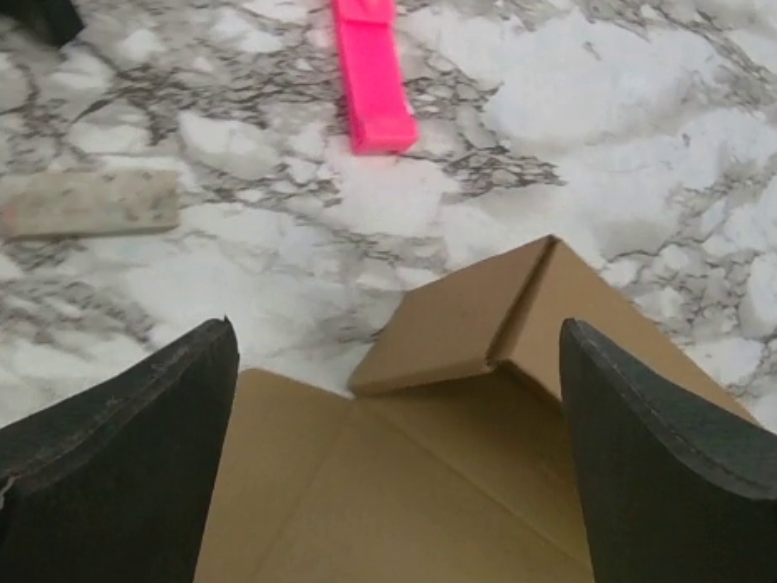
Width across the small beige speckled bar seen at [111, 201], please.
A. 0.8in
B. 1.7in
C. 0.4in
A.
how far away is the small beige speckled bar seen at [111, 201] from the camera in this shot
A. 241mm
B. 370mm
A.
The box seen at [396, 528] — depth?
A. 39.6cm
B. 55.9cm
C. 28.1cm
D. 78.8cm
C.
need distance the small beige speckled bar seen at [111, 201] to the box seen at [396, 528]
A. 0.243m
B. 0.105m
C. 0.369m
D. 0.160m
D.
